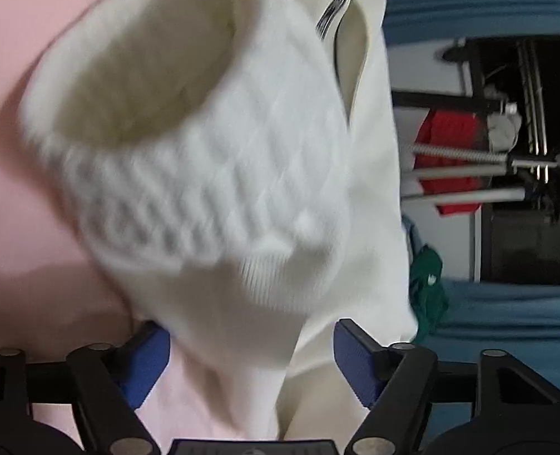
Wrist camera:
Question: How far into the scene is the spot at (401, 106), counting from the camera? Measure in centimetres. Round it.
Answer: About 97 cm

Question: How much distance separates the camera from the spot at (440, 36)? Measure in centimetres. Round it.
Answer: About 151 cm

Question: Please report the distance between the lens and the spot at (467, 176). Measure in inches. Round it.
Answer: About 52 in

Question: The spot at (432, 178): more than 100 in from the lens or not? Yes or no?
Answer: No

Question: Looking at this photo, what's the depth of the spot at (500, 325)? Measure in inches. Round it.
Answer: About 66 in

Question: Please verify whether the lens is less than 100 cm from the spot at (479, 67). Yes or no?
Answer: No

